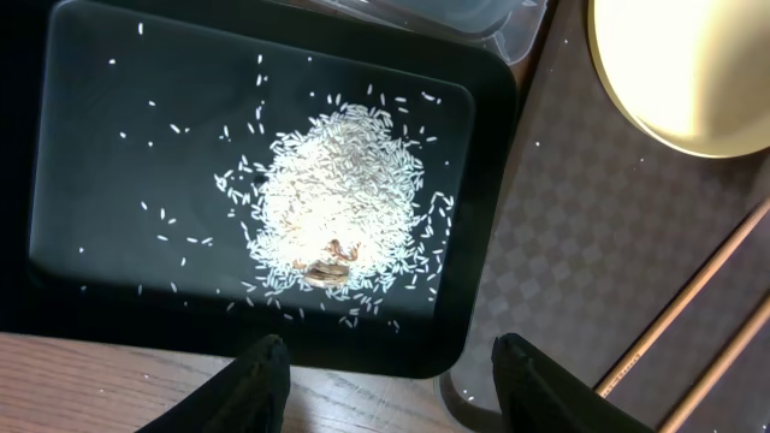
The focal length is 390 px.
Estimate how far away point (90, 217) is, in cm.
22.6
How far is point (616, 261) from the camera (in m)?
0.27
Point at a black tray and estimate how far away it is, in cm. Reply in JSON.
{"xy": [72, 144], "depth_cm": 22.0}
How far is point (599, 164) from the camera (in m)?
0.26
